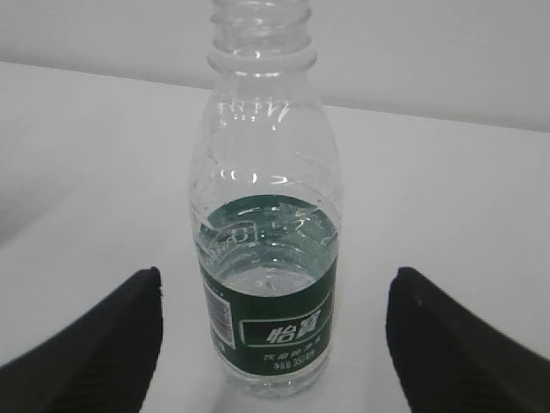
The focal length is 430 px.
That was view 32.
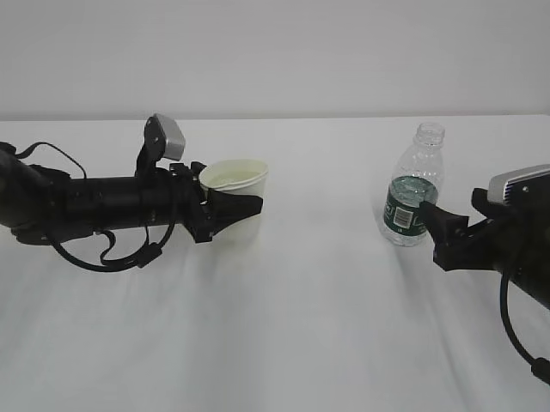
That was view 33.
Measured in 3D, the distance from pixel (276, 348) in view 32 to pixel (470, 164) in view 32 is 268 millimeters.
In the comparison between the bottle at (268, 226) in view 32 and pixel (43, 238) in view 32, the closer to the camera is the bottle at (268, 226) in view 32.
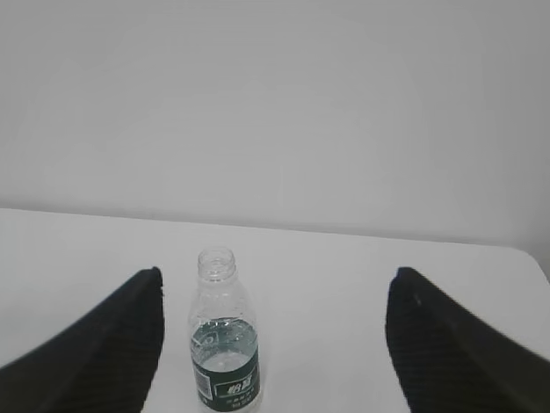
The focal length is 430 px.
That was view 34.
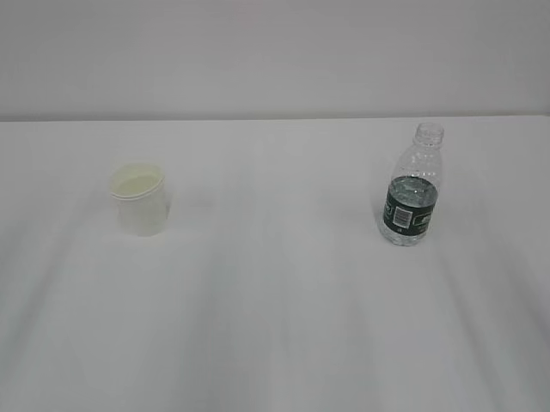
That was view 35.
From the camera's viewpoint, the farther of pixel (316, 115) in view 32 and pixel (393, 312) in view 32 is pixel (316, 115) in view 32.
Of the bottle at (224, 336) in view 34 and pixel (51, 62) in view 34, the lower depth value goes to the bottle at (224, 336) in view 34.
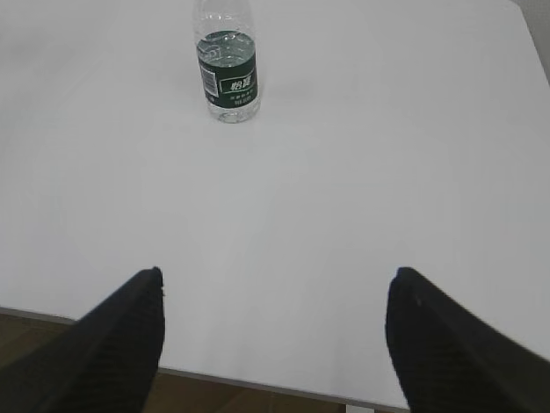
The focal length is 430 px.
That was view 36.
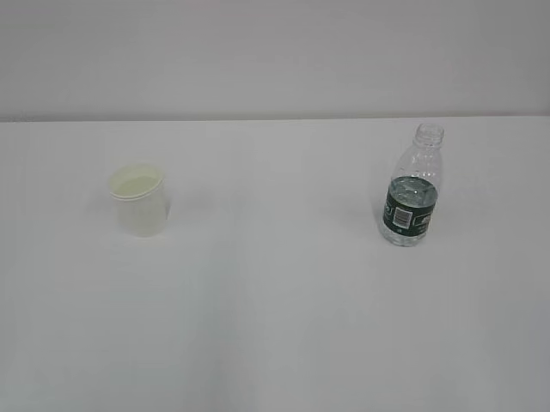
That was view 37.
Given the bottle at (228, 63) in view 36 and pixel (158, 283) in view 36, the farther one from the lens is the bottle at (228, 63) in view 36.
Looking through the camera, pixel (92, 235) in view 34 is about 660 millimeters away.
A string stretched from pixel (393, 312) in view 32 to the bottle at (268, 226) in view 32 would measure 53 millimeters.
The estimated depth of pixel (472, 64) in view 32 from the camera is 408 millimeters.
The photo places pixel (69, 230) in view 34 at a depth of 671 millimeters.
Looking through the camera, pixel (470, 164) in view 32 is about 369 millimeters away.
